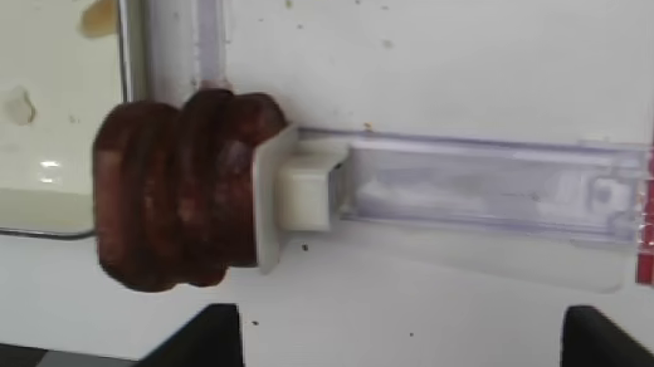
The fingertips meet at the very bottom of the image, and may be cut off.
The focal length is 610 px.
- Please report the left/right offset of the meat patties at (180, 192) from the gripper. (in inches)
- Left: 2.5 in.
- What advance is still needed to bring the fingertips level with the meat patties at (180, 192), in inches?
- 2.5 in.
